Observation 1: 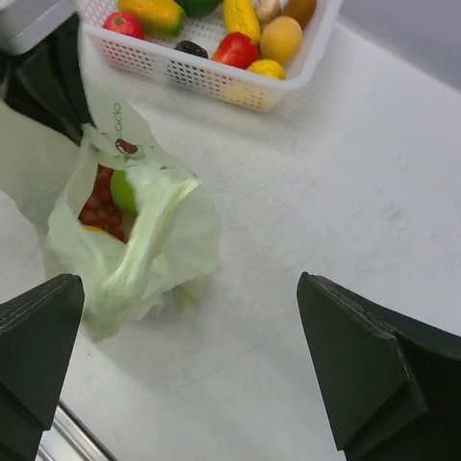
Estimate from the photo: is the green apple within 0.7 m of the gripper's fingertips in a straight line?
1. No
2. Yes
2. Yes
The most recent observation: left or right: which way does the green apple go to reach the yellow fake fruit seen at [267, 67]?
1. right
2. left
1. right
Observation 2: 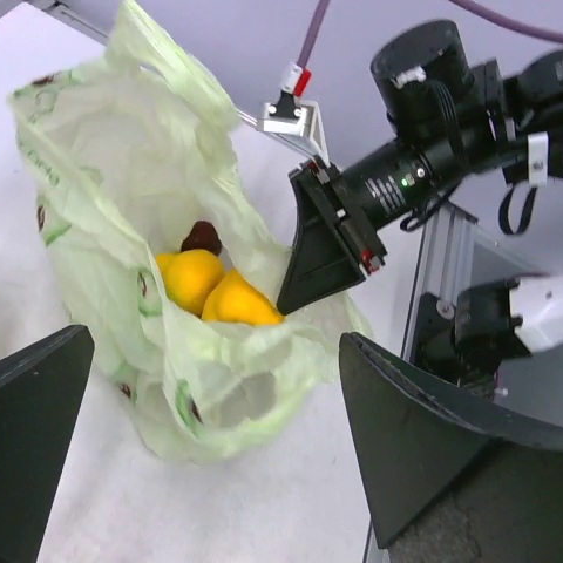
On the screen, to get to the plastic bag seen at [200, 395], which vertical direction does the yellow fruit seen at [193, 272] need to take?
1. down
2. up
1. down
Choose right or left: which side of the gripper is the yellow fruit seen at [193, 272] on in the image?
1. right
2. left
2. left
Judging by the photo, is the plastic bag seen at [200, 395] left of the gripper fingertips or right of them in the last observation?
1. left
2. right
1. left
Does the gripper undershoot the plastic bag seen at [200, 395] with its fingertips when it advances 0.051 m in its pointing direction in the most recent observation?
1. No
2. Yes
2. Yes
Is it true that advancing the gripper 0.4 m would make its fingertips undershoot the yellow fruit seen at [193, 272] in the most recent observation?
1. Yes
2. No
2. No
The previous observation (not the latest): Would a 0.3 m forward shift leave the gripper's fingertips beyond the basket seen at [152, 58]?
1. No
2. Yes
1. No
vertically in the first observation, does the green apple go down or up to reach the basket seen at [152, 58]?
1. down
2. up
2. up
